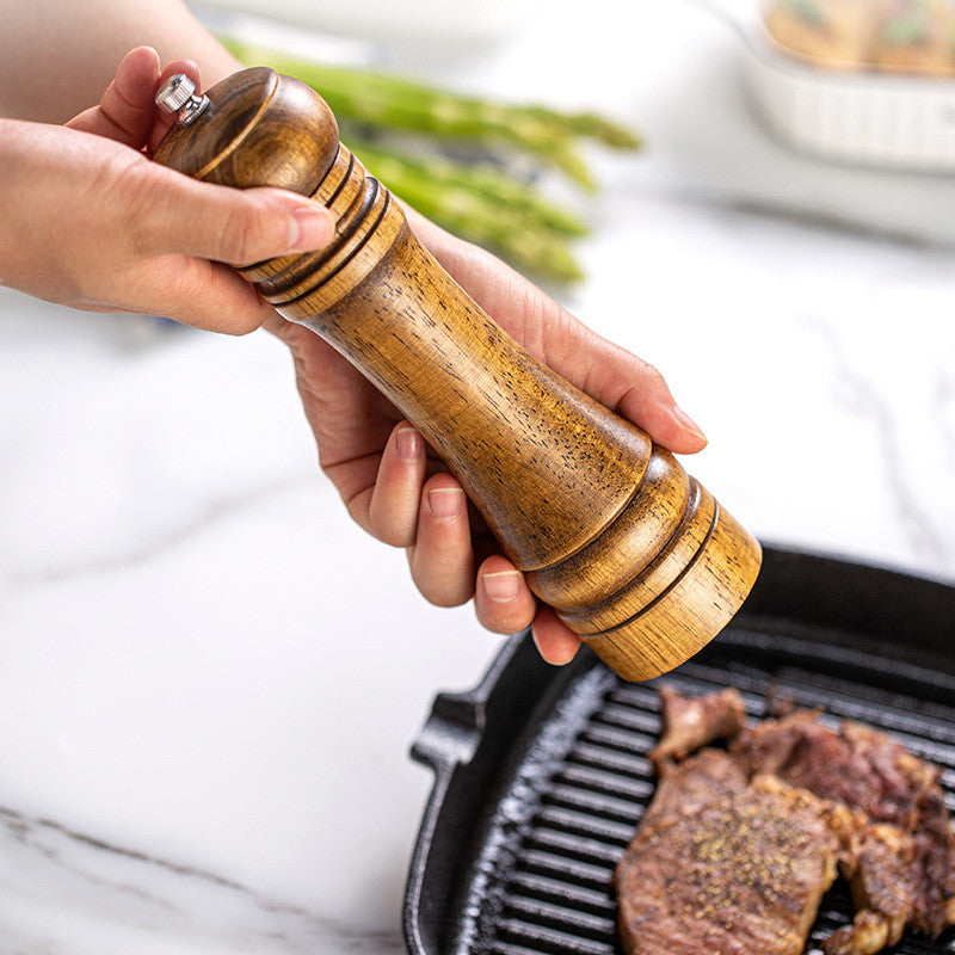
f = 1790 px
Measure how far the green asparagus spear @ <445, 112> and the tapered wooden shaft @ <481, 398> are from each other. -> Approx. 388 millimeters.
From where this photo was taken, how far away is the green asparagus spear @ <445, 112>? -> Approx. 792 millimeters.
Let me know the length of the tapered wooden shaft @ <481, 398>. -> Approx. 180 millimeters.
